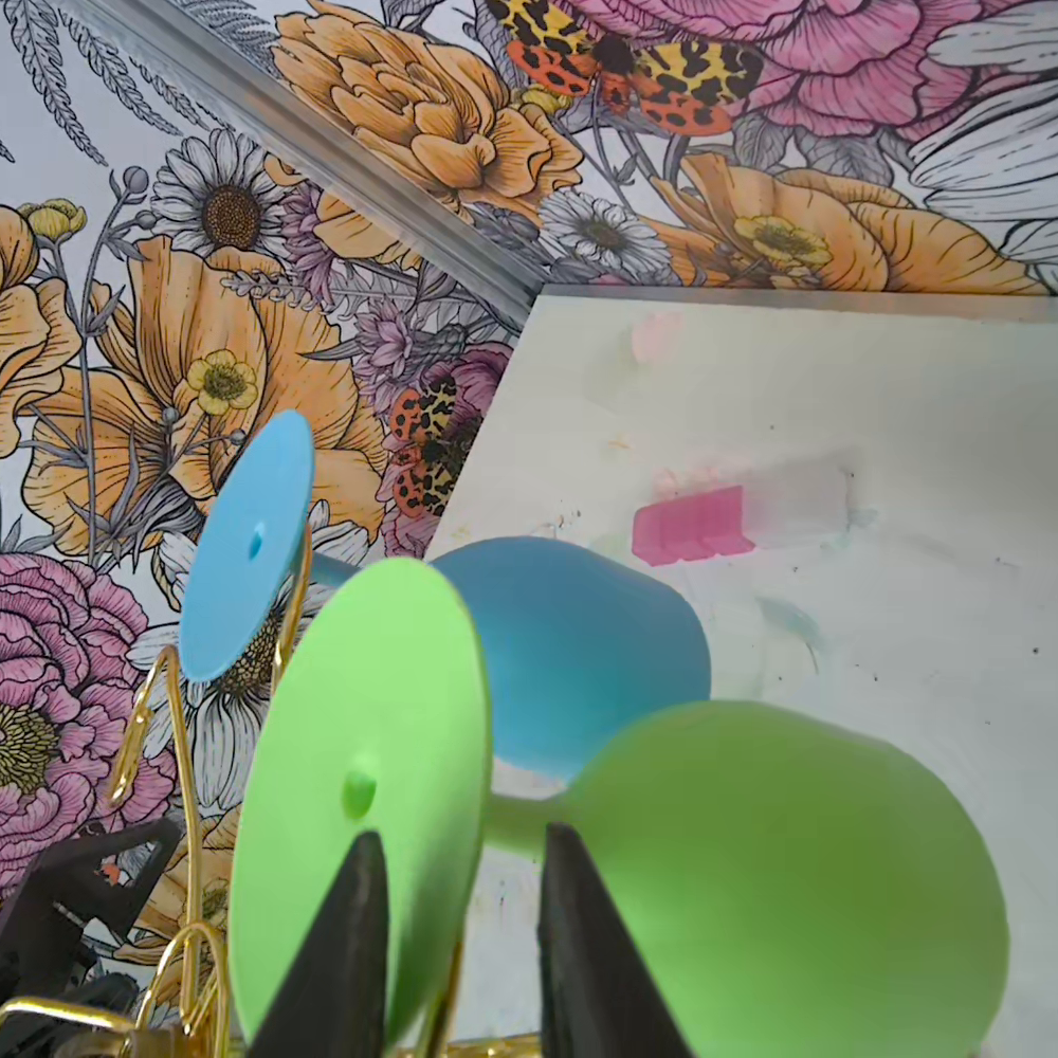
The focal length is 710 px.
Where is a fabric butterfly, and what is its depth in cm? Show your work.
Pixel: (689, 76)
Edge pixels: (509, 31), (742, 99)
Size in pixels = √((742 - 509)² + (99 - 31)²) = 243 px
Actual size ≈ 13.8 cm
Distance from the camera = focal length × actual size / size in pixels = 710 × 13.8 / 243 = 40.3 cm
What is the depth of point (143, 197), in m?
0.61
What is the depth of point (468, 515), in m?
0.71
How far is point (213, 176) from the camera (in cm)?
63.9
